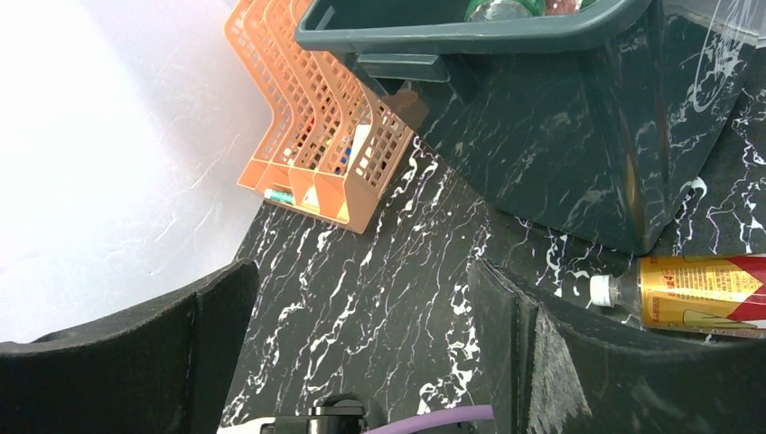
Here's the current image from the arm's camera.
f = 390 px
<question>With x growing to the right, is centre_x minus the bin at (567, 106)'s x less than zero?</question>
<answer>Yes.</answer>
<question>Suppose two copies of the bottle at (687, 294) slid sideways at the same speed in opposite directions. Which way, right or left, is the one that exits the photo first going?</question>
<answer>Right.</answer>
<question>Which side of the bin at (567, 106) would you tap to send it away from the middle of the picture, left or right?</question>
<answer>Left.</answer>
